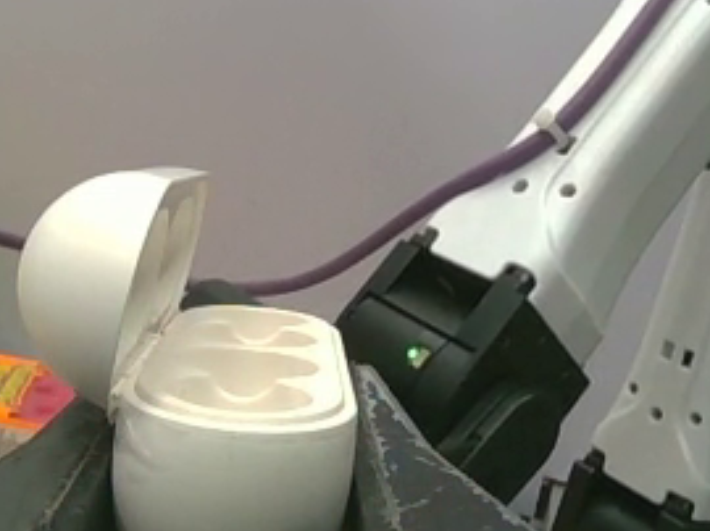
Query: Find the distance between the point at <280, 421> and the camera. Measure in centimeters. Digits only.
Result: 11
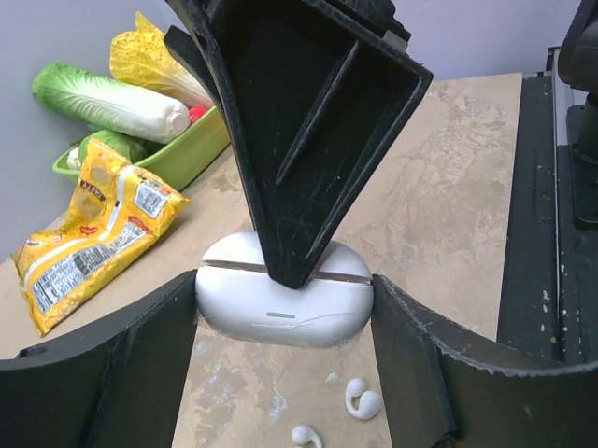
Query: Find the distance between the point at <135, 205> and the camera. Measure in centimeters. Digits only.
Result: 48
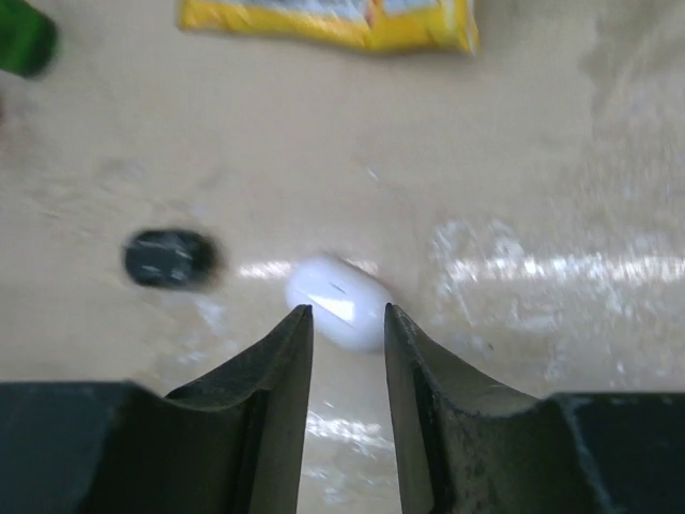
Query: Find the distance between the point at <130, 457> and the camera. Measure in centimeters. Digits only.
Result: 3
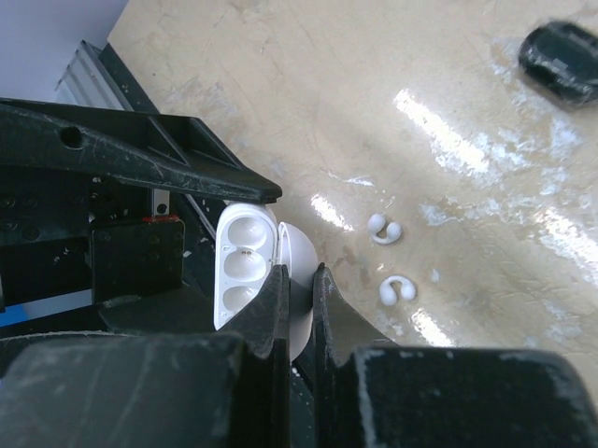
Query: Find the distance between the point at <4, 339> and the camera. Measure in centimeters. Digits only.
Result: 15
